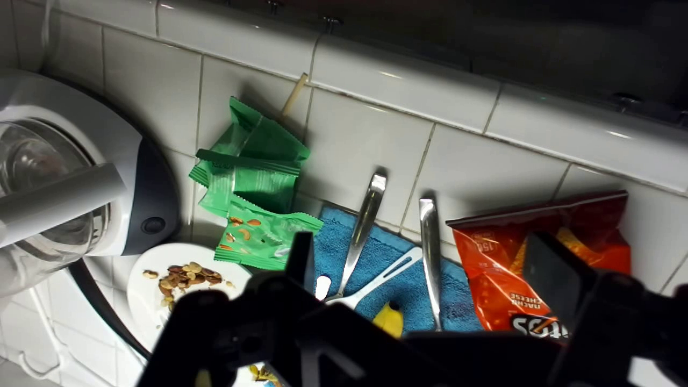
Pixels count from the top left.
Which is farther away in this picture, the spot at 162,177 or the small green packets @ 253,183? spot at 162,177
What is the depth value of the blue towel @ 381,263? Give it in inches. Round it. 15
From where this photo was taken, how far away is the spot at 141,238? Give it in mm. 429
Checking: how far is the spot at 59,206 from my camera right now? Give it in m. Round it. 0.28
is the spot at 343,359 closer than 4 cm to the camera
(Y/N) N.
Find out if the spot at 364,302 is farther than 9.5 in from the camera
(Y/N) Y.
